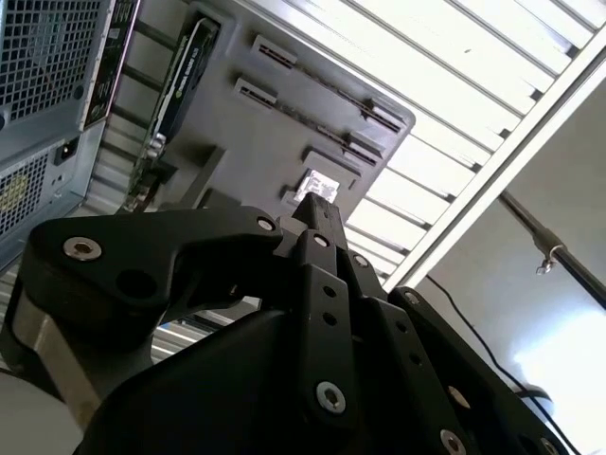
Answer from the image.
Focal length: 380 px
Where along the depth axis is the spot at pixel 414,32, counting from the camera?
About 311 mm
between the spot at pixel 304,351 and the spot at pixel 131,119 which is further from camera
The spot at pixel 131,119
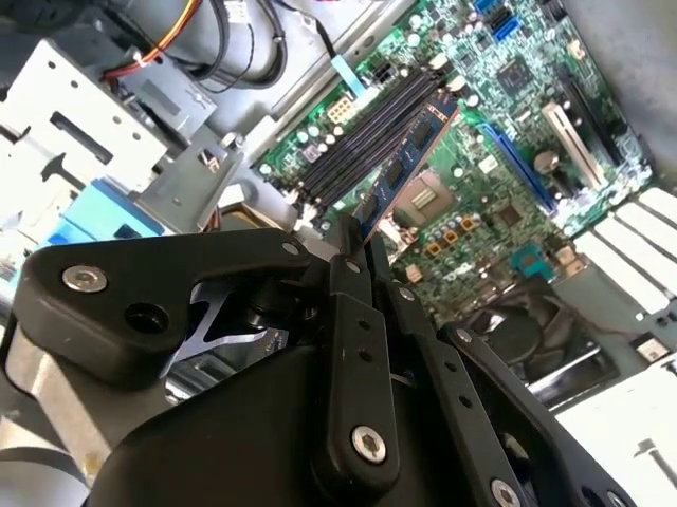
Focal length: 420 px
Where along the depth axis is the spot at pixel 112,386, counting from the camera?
About 66 mm
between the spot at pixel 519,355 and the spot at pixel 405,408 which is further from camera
The spot at pixel 519,355
